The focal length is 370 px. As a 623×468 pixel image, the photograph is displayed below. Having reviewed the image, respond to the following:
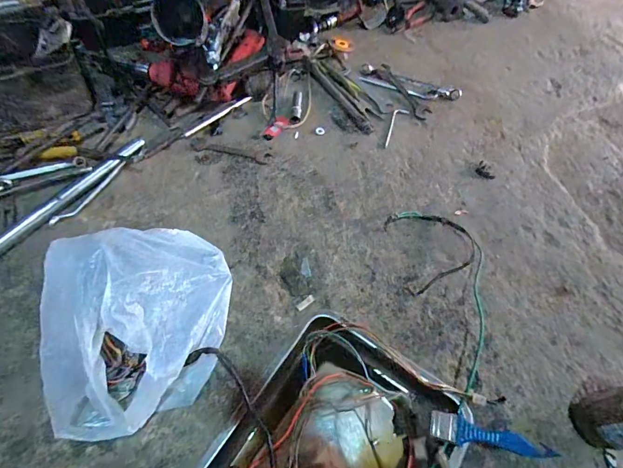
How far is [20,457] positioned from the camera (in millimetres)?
477

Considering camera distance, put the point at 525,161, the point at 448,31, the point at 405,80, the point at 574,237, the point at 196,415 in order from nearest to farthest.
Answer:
1. the point at 196,415
2. the point at 574,237
3. the point at 525,161
4. the point at 405,80
5. the point at 448,31

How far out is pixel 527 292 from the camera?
634mm

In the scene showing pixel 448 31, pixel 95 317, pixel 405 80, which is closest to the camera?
pixel 95 317

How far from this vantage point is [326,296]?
61.0 cm

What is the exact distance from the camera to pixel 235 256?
630 millimetres

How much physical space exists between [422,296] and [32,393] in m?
0.591

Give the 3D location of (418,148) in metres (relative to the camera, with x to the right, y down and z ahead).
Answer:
(0.224, -0.177, 0.774)

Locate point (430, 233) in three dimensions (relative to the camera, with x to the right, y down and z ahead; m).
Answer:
(0.217, 0.000, 0.678)

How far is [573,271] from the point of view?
0.657m

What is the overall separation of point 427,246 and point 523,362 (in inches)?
9.13

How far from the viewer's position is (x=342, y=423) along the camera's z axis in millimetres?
517

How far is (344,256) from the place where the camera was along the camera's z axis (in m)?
0.643

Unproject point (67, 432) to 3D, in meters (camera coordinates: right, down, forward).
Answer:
(-0.311, 0.253, 0.474)

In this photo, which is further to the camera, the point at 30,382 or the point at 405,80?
the point at 405,80

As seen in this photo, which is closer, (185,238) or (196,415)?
(196,415)

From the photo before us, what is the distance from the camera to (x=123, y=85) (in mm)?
760

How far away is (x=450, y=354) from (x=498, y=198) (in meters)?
0.332

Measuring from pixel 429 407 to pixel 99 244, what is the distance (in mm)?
501

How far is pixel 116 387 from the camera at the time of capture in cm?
50.7

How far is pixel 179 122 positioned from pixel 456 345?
0.661m

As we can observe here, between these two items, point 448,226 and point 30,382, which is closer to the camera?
point 30,382

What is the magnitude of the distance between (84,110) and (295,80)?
429 millimetres
